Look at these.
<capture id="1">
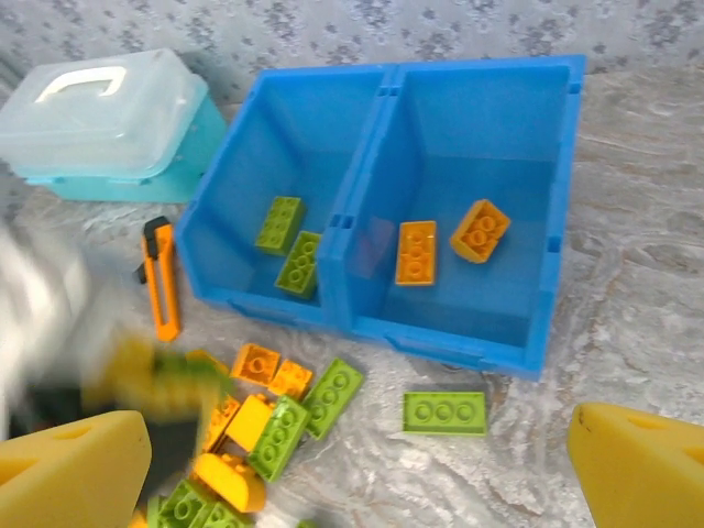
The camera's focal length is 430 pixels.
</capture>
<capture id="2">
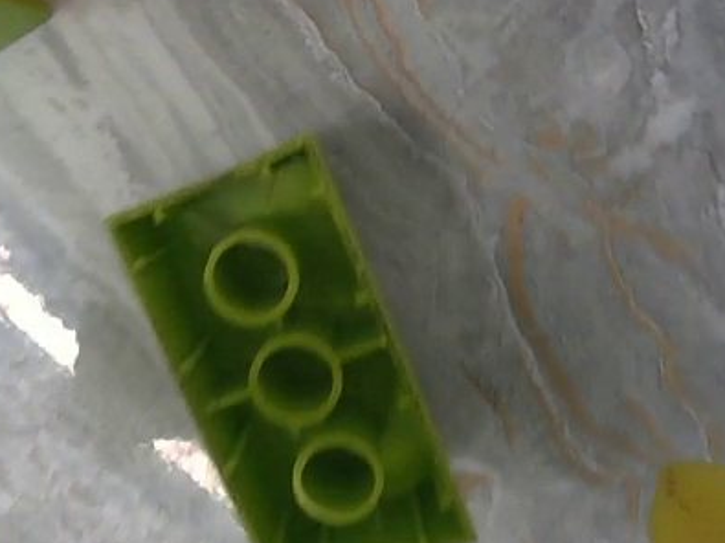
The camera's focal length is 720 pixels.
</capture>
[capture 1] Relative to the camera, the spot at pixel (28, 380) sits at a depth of 157 mm.
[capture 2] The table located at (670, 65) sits 116 mm from the camera.
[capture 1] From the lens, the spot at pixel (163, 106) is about 486 mm away.
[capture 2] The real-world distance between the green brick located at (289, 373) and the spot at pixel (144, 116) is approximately 49 mm.
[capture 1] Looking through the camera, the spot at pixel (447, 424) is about 331 mm away.
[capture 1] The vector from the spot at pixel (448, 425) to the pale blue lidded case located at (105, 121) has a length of 462 mm.
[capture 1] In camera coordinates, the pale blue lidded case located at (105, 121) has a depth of 463 mm.
